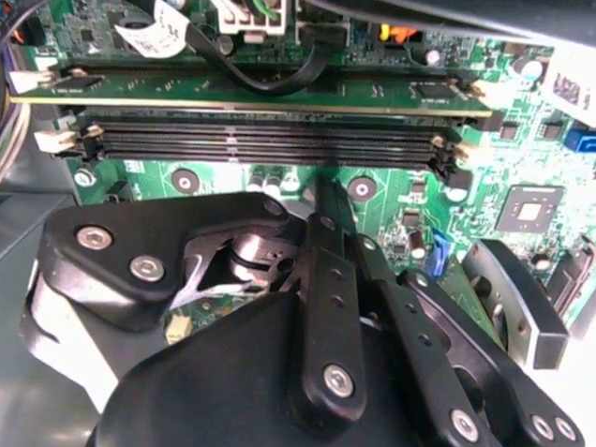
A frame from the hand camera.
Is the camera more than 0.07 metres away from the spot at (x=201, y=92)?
yep

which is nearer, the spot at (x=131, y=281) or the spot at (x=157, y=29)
spot at (x=131, y=281)

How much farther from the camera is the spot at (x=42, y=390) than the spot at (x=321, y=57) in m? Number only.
0.061

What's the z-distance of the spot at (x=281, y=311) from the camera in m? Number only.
0.083

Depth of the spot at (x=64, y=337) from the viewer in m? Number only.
0.071

